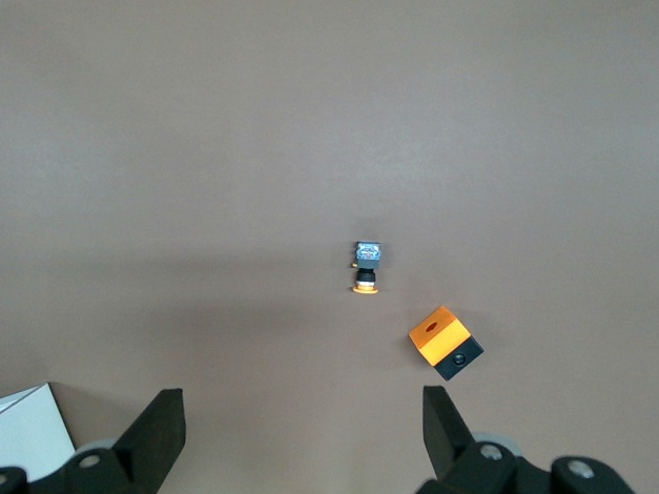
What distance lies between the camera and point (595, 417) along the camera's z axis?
2.191ft

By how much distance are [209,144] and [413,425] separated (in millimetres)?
554

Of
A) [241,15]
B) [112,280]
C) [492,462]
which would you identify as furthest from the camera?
[112,280]

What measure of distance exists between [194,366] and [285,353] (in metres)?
0.148

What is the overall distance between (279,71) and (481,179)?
0.344m

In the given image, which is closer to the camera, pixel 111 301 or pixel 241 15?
pixel 241 15

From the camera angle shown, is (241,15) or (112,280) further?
(112,280)

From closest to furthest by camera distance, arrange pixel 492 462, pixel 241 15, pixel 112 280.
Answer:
pixel 492 462 → pixel 241 15 → pixel 112 280

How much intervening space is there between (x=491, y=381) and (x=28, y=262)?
2.491ft

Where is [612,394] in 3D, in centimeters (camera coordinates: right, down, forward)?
(46.6, 24.3, 66.3)

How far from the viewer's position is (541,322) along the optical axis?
64.6cm

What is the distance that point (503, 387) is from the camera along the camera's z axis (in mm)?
661

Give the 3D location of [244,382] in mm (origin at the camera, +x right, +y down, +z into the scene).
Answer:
(-138, 219, 658)

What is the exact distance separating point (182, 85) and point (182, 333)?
0.380 metres

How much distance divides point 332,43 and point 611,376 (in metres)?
0.688

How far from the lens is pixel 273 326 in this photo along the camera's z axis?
64.6 cm

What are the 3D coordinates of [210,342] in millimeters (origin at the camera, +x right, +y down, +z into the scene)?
(-190, 152, 648)

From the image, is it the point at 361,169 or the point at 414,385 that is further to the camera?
the point at 414,385

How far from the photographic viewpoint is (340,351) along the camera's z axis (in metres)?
0.652

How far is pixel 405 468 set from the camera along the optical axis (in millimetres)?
680

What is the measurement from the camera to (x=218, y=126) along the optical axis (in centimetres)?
60.6

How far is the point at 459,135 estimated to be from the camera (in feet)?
1.998

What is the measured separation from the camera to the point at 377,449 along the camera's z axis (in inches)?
26.59
